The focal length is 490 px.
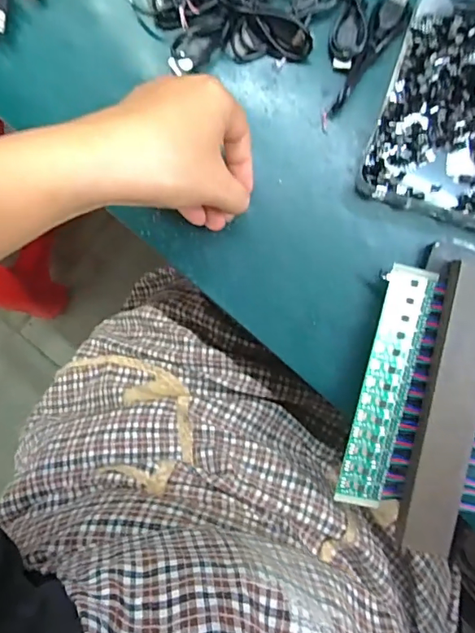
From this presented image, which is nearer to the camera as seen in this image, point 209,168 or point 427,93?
point 209,168

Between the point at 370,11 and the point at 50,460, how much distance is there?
0.409m

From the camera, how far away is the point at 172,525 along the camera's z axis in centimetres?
32.7

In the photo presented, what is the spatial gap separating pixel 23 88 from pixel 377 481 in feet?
1.230

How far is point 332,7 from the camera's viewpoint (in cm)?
34.5

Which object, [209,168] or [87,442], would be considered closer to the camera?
[209,168]

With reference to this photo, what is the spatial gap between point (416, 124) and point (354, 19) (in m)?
0.081

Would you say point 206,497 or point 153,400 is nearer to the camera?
point 206,497

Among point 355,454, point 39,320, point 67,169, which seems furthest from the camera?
point 39,320

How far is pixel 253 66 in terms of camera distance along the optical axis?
0.357 meters

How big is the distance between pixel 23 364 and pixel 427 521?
3.437 feet

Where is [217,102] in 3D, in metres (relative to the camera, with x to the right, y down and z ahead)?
(-0.011, -0.118, 0.276)

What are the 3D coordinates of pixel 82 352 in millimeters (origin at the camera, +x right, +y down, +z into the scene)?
(-153, 36, 487)

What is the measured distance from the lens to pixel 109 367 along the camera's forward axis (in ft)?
1.488

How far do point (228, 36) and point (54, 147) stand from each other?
18.1 centimetres

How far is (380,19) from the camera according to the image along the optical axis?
0.337m

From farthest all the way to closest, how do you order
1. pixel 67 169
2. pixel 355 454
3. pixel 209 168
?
pixel 355 454 > pixel 209 168 > pixel 67 169

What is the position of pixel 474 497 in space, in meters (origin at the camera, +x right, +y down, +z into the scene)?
(0.174, 0.133, 0.354)

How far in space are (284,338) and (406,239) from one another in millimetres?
109

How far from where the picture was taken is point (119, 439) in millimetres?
392

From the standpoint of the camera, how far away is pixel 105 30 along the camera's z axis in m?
0.361

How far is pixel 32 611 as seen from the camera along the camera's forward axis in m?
0.218

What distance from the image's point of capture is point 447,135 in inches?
13.38
